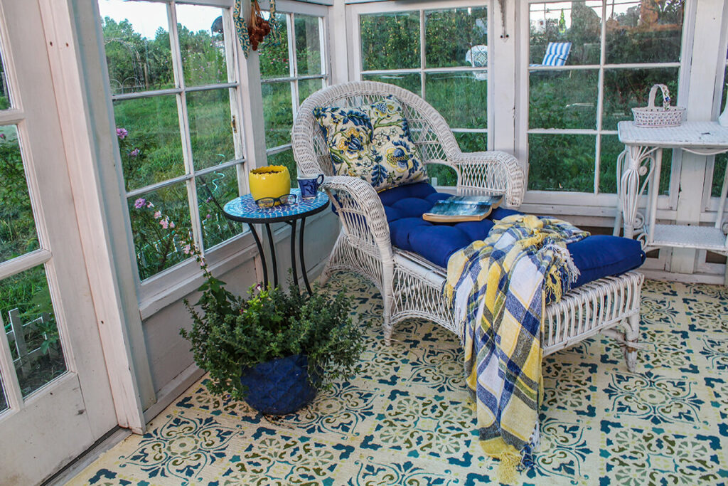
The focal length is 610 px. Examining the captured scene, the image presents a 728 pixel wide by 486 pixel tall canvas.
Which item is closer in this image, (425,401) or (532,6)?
(425,401)

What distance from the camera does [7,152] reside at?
5.62 ft

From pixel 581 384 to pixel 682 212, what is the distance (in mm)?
1327

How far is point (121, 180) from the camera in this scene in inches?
80.5

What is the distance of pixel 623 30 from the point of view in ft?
10.00

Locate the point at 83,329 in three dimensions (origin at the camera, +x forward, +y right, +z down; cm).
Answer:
(198, -91, 28)

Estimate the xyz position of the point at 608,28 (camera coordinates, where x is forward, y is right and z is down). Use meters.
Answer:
(3.07, 1.23, -1.08)

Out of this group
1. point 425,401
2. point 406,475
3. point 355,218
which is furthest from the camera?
point 355,218

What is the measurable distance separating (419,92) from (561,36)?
2.71ft

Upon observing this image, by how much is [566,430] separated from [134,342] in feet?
4.94

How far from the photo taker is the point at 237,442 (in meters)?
2.07

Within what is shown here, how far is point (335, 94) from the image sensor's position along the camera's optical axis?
10.2 ft

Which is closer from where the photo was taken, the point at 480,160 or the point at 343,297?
the point at 343,297

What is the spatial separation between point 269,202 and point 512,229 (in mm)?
939

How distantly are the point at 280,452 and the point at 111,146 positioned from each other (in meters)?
1.14

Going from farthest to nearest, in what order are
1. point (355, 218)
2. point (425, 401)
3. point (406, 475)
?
point (355, 218) > point (425, 401) > point (406, 475)

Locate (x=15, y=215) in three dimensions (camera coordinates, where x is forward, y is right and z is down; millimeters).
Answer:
(1744, -996, -77)

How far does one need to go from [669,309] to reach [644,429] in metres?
1.03

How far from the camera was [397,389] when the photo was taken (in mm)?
2338

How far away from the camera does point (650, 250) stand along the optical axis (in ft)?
10.2

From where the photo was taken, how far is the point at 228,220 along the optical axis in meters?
2.68

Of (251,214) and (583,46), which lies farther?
(583,46)

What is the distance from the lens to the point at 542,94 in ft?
10.8
